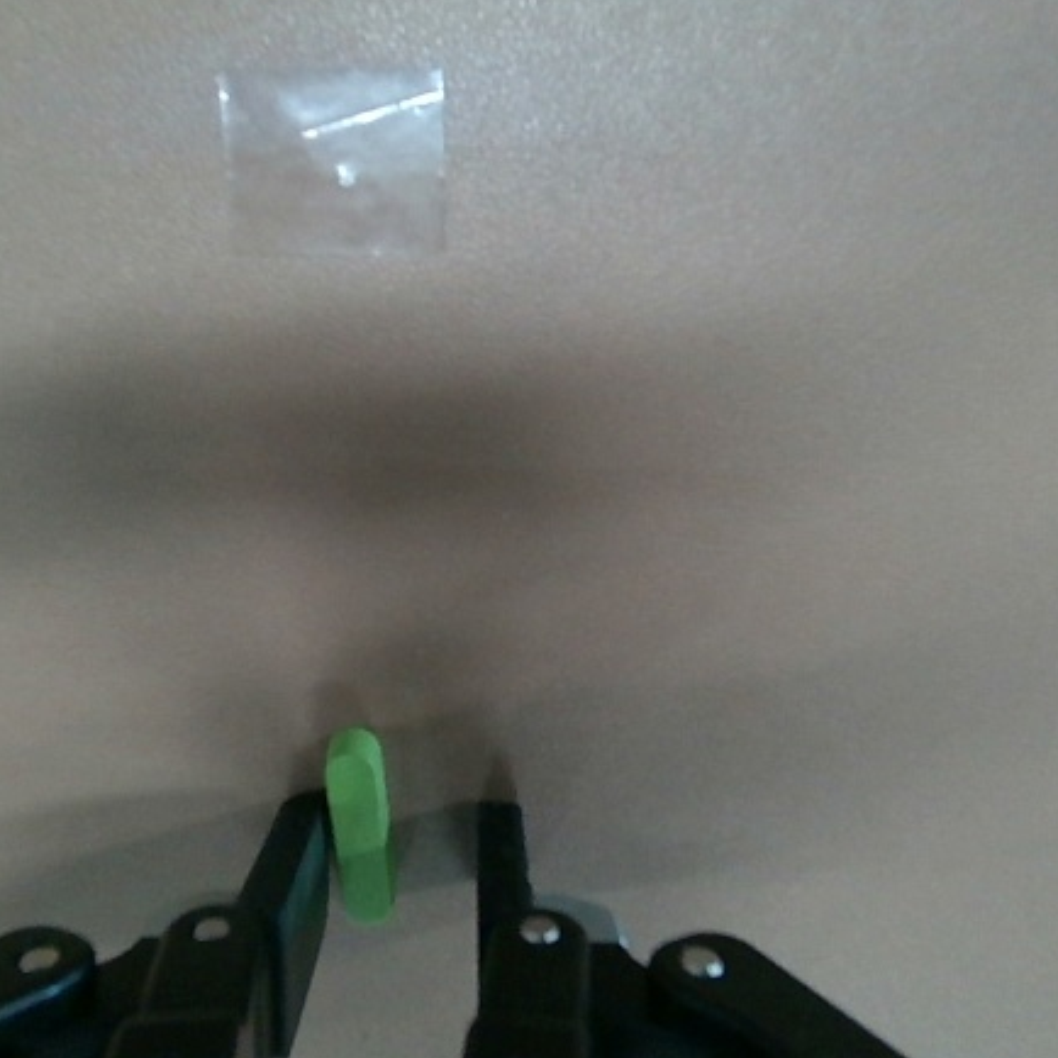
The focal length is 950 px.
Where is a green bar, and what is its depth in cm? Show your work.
Position in the image: (359, 820)
Edge pixels: (351, 727), (368, 921)
Size in the image = √((368 - 351)² + (921 - 727)²) = 195 px
Actual size ≈ 3.3 cm
Distance from the camera = focal length × actual size / size in the image = 950 × 3.3 / 195 = 16.1 cm
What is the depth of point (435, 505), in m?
0.142
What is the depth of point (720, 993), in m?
0.104
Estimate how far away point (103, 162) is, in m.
0.129
